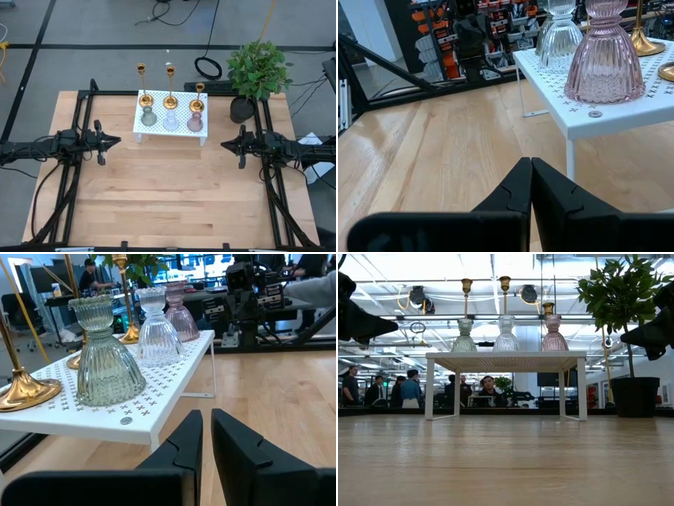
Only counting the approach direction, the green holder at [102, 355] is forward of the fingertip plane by 0.112m.
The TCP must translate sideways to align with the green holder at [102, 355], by 0.081m left.
